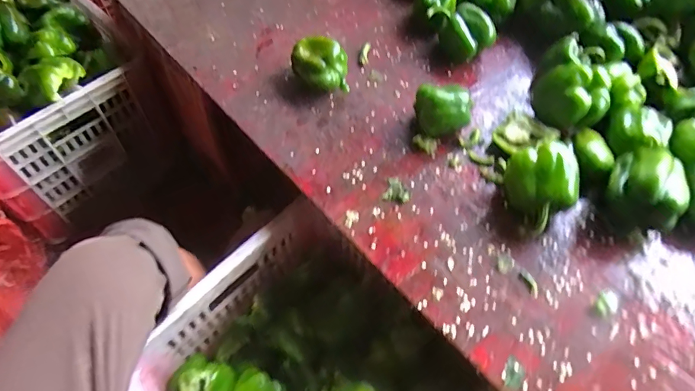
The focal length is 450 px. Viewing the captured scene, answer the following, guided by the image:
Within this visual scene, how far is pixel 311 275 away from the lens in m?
0.685

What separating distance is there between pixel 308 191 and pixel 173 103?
49.2 centimetres

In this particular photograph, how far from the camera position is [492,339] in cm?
48.0

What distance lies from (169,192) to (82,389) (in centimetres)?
65.1

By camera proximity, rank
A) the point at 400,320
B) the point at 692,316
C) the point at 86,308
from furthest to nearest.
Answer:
the point at 400,320 > the point at 692,316 > the point at 86,308

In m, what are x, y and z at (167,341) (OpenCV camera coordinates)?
(-0.230, 0.186, 0.580)

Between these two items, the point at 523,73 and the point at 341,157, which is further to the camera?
the point at 523,73

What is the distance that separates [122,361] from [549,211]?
479 mm

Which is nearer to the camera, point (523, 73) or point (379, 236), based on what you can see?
point (379, 236)

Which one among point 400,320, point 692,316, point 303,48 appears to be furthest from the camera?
point 303,48

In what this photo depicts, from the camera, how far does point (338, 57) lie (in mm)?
666

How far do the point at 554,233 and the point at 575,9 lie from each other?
37.4 centimetres

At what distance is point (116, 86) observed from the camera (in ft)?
2.801

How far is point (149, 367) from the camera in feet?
1.929

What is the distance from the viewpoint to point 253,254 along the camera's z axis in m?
0.614

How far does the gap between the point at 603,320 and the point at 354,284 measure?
317 mm

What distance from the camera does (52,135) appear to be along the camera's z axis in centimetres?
81.7

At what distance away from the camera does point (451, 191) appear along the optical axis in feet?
1.955

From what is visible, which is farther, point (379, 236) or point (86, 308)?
point (379, 236)

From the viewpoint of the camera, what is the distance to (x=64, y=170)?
870mm

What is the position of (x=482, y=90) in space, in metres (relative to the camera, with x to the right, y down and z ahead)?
(0.211, -0.164, 0.710)

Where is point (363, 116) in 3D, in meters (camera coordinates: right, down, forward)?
(0.024, -0.115, 0.661)

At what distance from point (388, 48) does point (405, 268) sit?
389 millimetres
